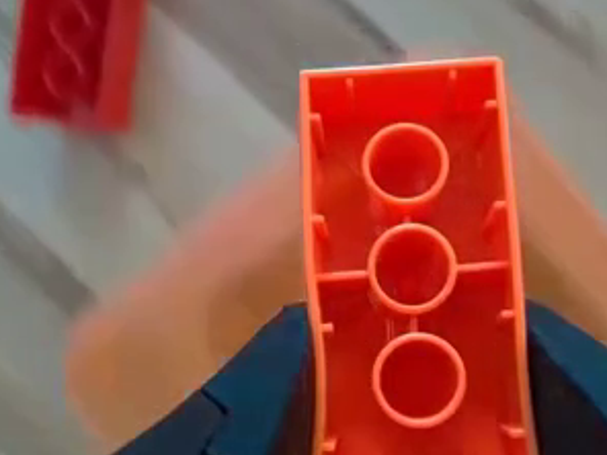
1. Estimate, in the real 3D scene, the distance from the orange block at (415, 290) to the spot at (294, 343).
Around 2.0 cm
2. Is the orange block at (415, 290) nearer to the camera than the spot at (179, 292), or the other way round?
The orange block at (415, 290)
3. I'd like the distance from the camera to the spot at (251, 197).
Around 22.6 cm
